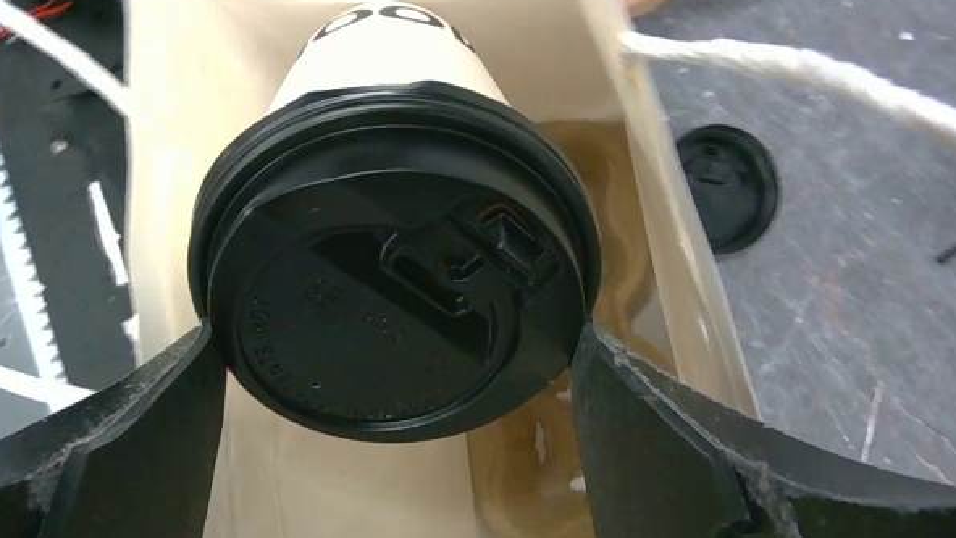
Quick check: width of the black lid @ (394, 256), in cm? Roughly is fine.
8 cm
